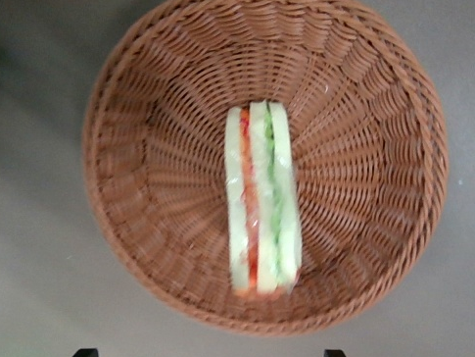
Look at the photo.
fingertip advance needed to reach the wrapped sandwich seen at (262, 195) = 12.2 cm
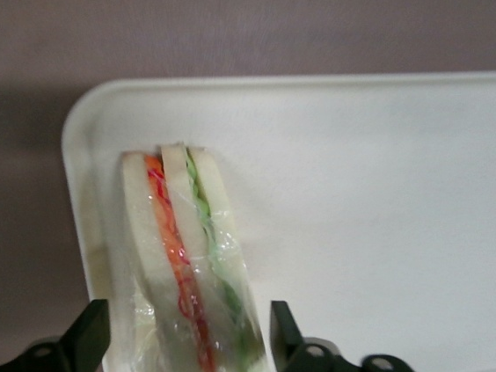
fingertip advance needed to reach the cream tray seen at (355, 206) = 6.5 cm
